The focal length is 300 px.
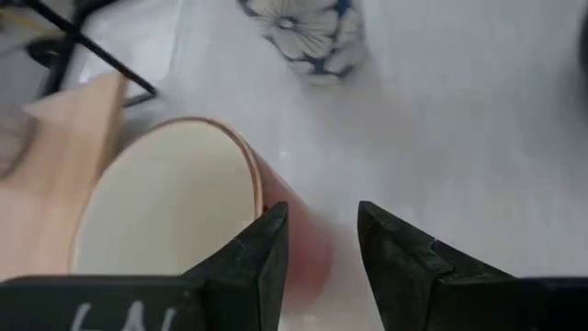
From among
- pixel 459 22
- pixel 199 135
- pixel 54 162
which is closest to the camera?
pixel 199 135

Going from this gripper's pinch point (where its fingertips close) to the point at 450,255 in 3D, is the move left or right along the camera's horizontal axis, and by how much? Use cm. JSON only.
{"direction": "right", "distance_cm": 2.5}

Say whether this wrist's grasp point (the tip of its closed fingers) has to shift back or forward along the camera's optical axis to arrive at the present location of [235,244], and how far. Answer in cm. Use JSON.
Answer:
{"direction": "back", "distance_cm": 3.7}

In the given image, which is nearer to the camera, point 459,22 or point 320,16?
point 320,16

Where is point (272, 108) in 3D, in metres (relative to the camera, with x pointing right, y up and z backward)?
(-0.022, 0.055, -0.271)

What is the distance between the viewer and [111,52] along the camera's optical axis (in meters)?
0.421

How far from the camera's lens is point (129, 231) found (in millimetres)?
123

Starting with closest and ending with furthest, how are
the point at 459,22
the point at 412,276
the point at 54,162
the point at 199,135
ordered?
the point at 412,276 → the point at 199,135 → the point at 459,22 → the point at 54,162

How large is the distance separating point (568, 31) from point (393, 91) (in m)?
0.116

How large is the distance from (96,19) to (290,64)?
17.14 inches

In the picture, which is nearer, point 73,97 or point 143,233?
point 143,233

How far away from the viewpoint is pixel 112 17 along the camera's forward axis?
18.13 inches

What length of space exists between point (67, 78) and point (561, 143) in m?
0.583

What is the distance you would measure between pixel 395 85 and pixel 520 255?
0.140 meters

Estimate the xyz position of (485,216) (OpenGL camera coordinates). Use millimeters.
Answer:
(113, -29, -176)

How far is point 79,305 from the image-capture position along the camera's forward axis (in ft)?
0.117

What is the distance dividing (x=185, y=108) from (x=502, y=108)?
28.4 cm

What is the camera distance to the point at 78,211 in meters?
0.251

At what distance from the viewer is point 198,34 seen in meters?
0.357

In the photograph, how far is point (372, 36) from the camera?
25.8cm

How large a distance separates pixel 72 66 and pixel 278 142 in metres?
0.408

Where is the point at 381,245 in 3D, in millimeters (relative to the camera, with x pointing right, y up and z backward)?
(24, -21, -83)

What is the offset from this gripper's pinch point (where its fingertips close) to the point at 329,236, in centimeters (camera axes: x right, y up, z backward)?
(1.3, -2.9, -9.9)

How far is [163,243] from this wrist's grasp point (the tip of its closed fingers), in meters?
0.067

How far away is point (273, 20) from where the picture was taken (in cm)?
18.5

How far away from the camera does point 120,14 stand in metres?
0.455

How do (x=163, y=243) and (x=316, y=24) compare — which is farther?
(x=316, y=24)
